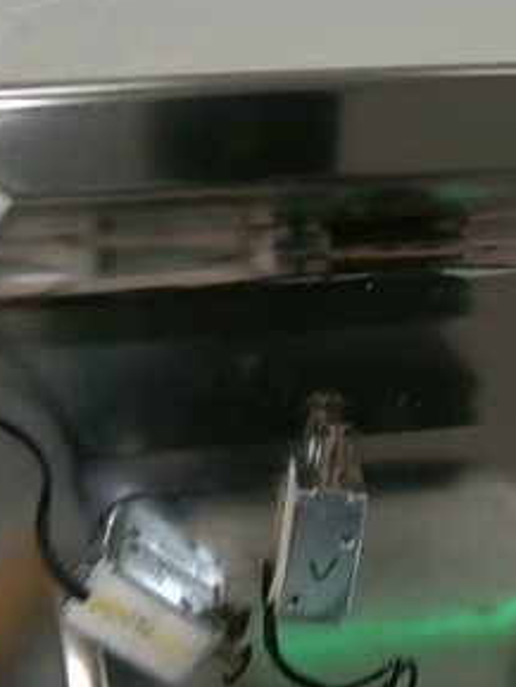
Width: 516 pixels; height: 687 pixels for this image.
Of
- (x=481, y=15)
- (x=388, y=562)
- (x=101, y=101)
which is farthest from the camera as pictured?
(x=388, y=562)

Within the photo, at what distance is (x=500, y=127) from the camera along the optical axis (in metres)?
0.098

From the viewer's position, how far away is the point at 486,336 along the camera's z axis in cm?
13.4

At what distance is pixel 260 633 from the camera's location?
5.80 inches

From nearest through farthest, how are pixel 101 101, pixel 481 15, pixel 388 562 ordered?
pixel 101 101, pixel 481 15, pixel 388 562

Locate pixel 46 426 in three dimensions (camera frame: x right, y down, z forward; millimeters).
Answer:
(-30, 12, 137)

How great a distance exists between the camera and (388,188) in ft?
0.330

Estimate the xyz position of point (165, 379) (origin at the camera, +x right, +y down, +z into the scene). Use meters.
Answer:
(-0.013, 0.005, 0.135)

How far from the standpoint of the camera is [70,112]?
0.312 feet

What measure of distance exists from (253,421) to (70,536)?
32mm

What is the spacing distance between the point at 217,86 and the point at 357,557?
0.079 metres

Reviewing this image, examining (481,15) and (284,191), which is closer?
(284,191)

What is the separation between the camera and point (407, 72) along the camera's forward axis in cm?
9.6

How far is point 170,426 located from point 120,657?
39mm

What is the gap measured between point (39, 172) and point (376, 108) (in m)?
0.035

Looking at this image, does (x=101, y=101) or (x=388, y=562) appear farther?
(x=388, y=562)

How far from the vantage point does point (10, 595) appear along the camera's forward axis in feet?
0.474

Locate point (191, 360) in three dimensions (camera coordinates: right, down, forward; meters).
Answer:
(-0.009, 0.002, 0.135)

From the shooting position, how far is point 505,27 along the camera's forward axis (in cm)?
12.4

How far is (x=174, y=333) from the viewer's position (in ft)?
0.438

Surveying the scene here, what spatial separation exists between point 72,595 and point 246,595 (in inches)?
1.08

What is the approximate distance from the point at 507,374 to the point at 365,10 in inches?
2.20

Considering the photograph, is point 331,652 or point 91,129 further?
point 331,652
